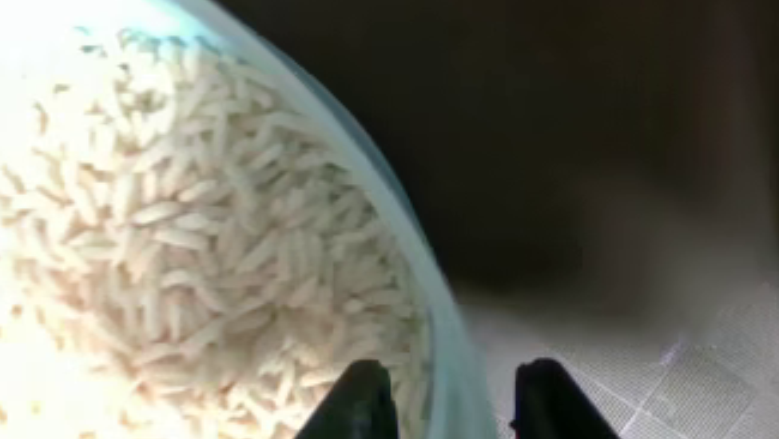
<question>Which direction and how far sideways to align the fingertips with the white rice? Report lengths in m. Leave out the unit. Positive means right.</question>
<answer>-0.036</answer>
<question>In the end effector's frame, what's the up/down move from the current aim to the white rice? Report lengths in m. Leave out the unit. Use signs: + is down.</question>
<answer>-0.014</answer>
